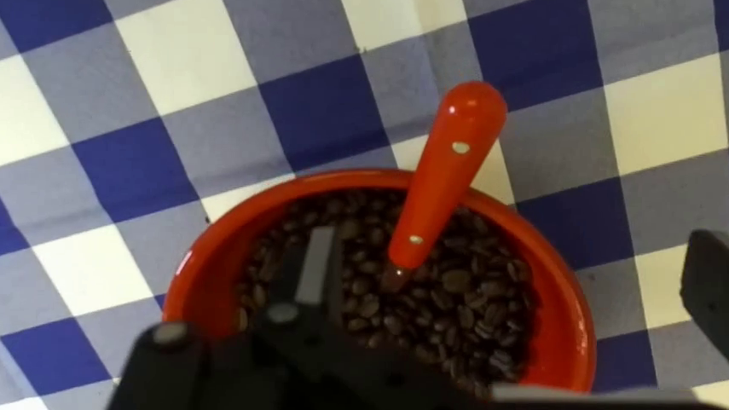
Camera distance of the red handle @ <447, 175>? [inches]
7.0 inches
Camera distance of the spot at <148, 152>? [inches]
10.9 inches
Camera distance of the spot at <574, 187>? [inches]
10.5 inches
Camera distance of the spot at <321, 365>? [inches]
4.0 inches
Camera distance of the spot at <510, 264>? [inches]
10.1 inches
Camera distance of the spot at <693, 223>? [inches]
10.6 inches
